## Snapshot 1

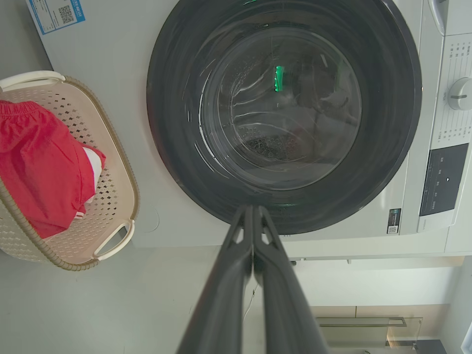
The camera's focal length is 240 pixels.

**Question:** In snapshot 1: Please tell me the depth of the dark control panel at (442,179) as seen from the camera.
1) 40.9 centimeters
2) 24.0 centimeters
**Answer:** 1

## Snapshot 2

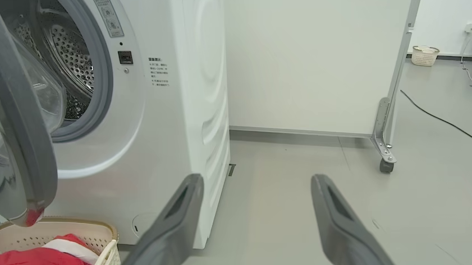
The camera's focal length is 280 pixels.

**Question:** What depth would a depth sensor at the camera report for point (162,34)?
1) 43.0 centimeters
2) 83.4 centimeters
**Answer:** 1

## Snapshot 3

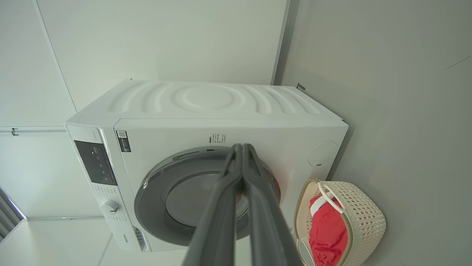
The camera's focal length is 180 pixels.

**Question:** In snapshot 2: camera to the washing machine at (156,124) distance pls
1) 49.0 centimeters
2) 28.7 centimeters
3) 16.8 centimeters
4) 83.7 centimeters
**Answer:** 1

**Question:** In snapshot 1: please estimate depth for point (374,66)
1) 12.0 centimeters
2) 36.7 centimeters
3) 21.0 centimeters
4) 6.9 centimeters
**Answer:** 2

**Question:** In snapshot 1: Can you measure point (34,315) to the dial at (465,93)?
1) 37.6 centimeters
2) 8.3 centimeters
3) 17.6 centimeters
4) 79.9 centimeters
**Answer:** 4

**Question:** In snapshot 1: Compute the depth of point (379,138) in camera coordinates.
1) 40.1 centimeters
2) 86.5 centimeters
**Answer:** 1

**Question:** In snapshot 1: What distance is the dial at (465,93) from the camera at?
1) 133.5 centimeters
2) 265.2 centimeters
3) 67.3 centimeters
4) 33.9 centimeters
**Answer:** 4

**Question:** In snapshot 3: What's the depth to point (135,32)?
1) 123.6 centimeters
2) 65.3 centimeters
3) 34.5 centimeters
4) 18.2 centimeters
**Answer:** 2

